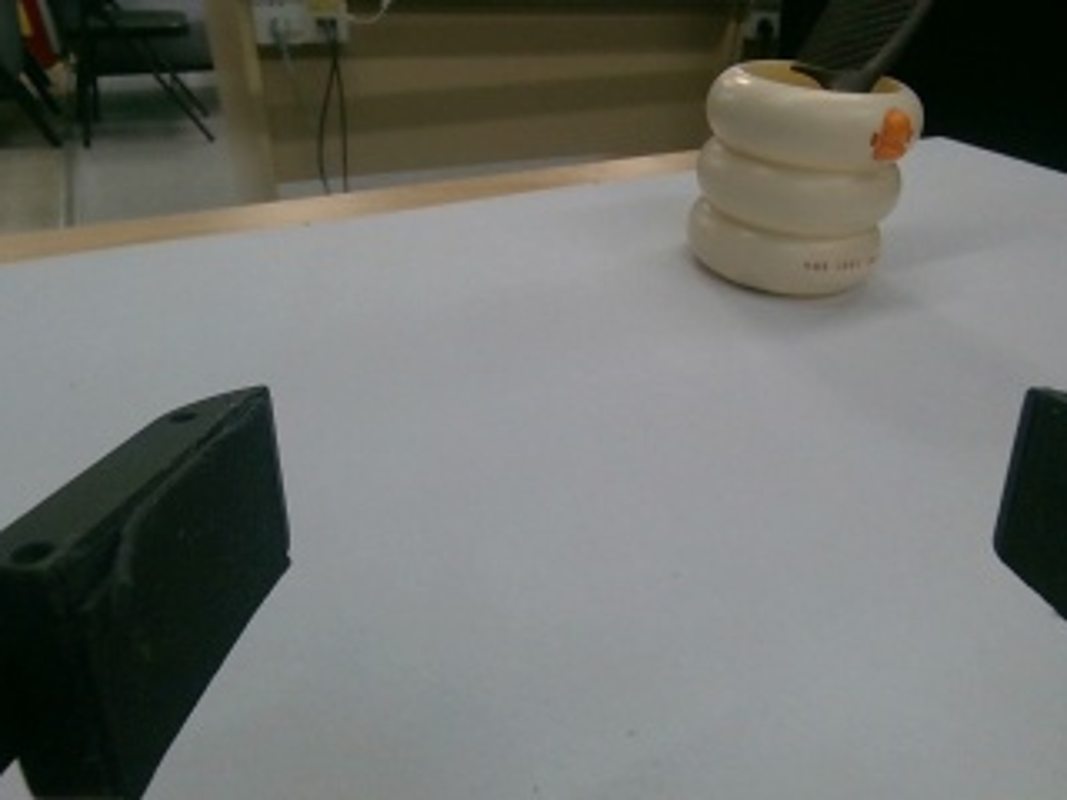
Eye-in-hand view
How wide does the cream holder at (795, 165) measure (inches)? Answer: roughly 3.9 in
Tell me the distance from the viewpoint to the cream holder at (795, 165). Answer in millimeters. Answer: roughly 335 mm
